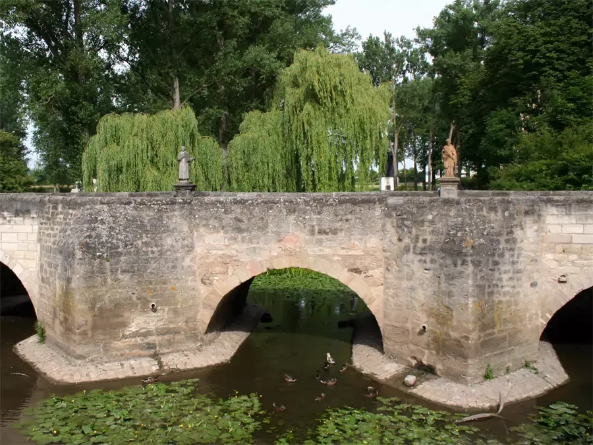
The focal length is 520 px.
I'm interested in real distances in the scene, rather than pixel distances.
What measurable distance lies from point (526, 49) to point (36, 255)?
20.3 m

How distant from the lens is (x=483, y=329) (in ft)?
31.0

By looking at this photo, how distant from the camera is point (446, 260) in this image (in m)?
9.56

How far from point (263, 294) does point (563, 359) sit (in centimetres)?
965

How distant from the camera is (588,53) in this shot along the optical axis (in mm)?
21203

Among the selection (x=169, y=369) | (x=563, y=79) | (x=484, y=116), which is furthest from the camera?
(x=484, y=116)

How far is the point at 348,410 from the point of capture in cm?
895

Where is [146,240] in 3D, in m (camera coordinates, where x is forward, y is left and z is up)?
(10.84, 3.14, -0.37)

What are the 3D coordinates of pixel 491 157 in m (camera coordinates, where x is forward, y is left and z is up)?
(24.83, -9.33, 3.12)

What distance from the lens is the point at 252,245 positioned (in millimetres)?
10953

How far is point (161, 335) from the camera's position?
11023 millimetres

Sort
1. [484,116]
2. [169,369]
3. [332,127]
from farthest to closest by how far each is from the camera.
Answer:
[484,116] → [332,127] → [169,369]

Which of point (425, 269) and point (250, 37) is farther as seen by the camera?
point (250, 37)

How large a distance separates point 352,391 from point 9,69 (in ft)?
65.9

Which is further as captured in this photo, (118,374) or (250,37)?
(250,37)

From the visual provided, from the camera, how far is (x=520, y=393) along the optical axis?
30.3ft

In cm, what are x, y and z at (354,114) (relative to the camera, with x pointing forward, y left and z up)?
(1711, -192, 357)

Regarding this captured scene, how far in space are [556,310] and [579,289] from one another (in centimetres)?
59

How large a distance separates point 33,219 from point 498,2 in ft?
101

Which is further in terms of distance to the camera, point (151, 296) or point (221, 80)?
point (221, 80)

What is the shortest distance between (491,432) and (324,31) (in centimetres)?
2530

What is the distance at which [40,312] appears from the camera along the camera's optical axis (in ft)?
39.5

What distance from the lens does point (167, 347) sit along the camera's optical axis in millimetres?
11055
